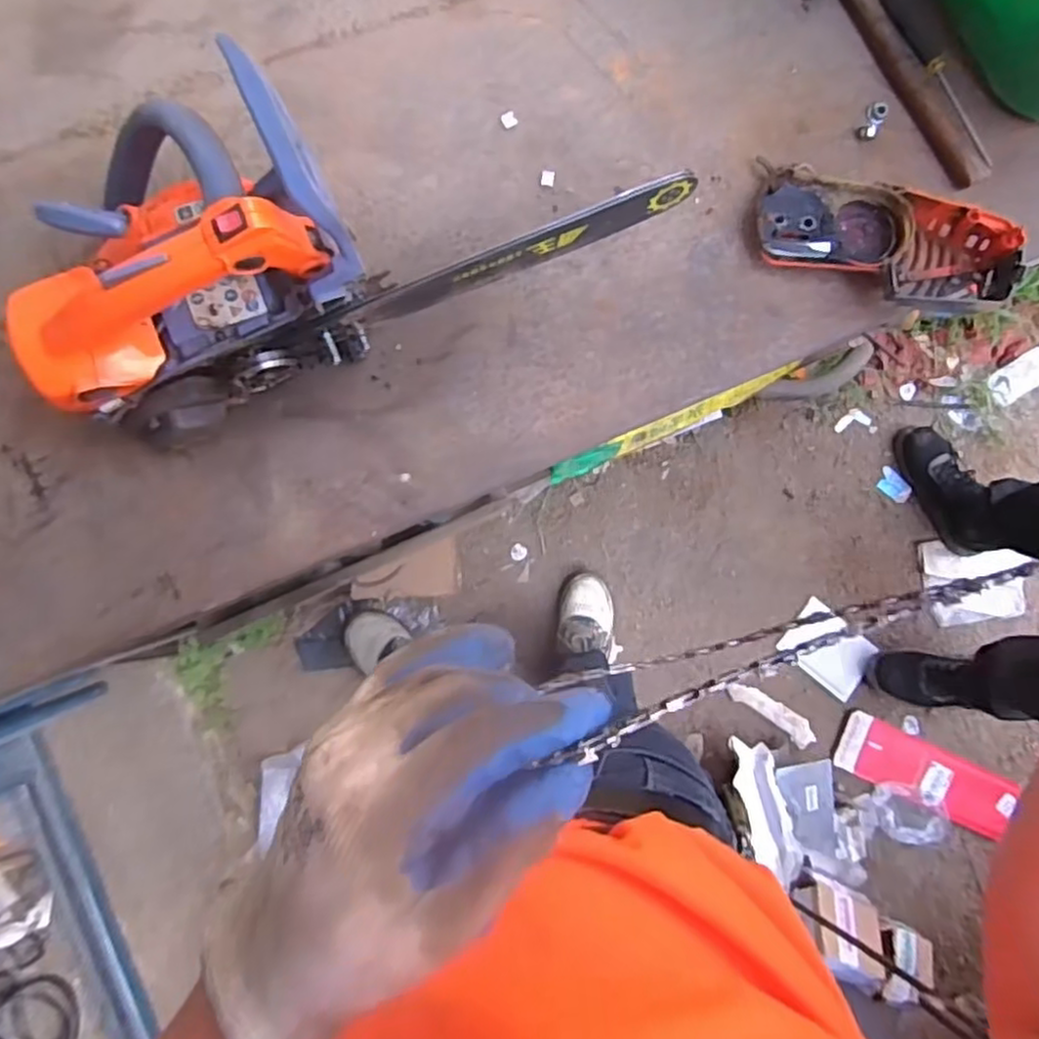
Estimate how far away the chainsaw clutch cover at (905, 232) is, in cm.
59.0
